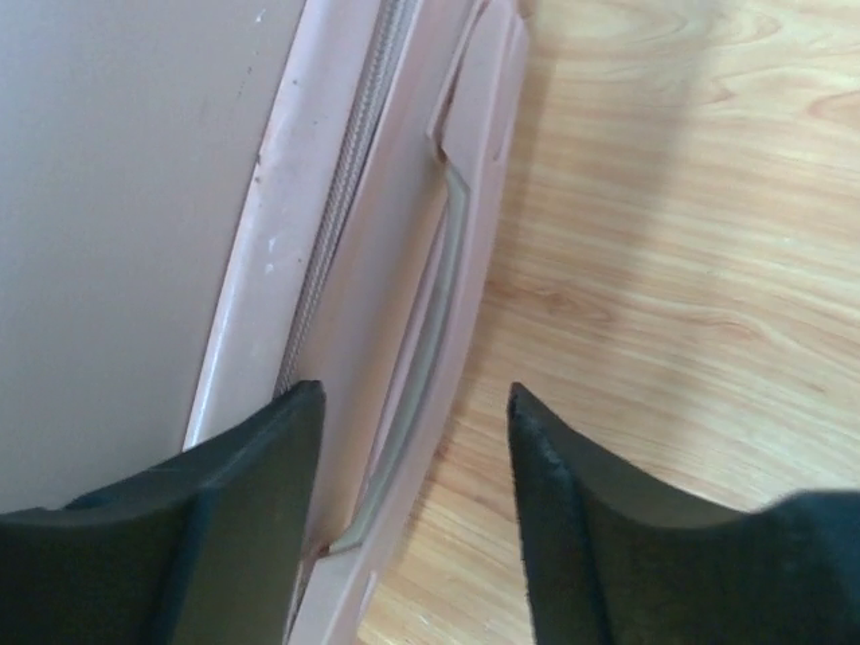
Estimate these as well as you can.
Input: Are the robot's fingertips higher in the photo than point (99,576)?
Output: yes
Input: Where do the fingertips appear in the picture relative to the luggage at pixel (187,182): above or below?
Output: below
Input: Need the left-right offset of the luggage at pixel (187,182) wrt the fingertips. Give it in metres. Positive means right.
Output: -0.039
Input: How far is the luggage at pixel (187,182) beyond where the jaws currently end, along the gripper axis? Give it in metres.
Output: 0.005
